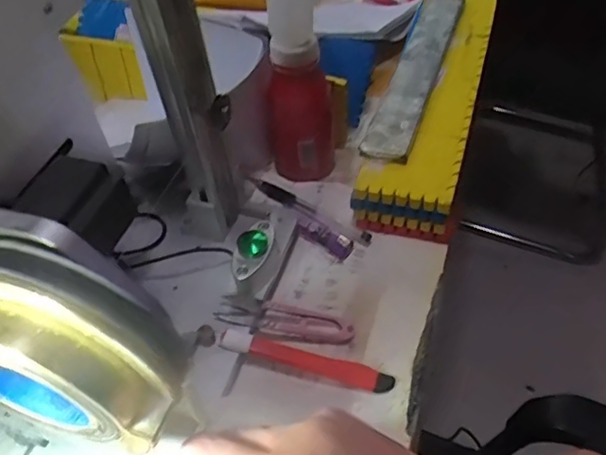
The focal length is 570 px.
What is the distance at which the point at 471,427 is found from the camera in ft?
5.48

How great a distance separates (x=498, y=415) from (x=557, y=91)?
96.4 centimetres

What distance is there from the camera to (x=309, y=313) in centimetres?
43.4

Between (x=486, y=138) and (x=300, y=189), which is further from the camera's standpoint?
(x=486, y=138)

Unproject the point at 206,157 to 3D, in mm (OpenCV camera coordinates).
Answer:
(-70, -51, 422)

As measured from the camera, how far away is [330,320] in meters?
0.43

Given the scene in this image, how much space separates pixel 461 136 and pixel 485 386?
4.357 feet

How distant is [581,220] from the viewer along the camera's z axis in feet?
4.19

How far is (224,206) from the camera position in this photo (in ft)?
1.54

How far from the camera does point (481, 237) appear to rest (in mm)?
1354

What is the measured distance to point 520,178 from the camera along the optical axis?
50.57 inches

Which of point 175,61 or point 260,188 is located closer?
point 175,61

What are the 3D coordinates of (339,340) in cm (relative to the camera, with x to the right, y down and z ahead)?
(2.7, 8.4, 42.6)

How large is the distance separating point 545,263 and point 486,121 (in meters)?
0.43

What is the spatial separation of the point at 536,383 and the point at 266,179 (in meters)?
1.36

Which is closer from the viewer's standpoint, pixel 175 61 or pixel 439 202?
pixel 175 61

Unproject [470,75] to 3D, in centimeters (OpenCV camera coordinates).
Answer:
(16.2, -14.8, 55.3)

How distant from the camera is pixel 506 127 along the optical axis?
152.9cm

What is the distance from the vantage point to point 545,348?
5.083 feet

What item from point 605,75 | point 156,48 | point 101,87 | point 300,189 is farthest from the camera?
point 605,75

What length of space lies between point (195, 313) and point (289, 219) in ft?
0.38

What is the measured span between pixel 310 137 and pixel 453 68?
0.17 m

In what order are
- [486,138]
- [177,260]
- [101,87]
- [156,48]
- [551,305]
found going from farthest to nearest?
[551,305] > [486,138] > [101,87] > [177,260] > [156,48]
